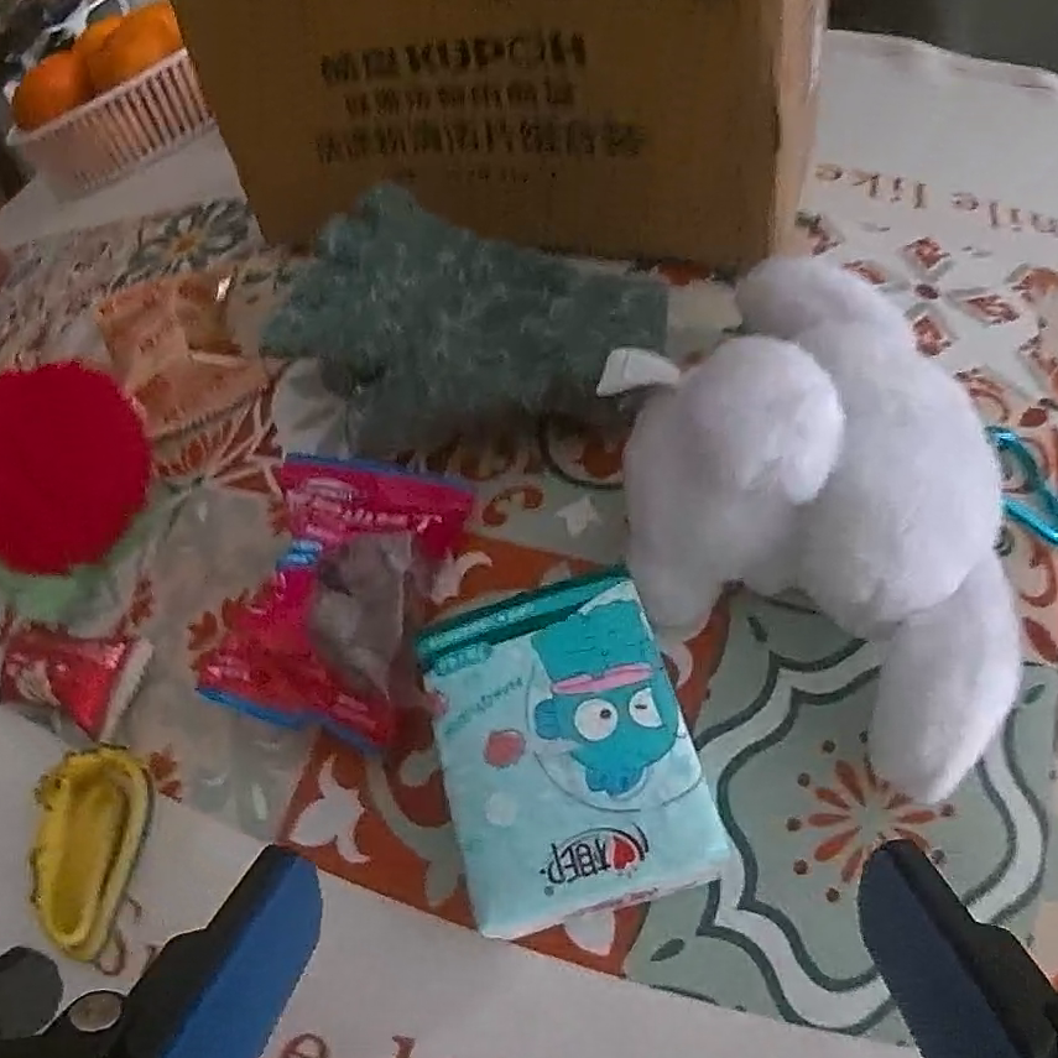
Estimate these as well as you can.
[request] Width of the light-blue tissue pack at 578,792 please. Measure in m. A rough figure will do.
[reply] Approximately 0.05 m.
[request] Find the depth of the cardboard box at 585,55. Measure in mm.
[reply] The cardboard box at 585,55 sits about 183 mm away.
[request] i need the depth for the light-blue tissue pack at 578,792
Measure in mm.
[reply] The camera is 147 mm from the light-blue tissue pack at 578,792.
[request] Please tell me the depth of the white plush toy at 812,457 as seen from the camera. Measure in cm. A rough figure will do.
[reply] I'd estimate 14 cm.
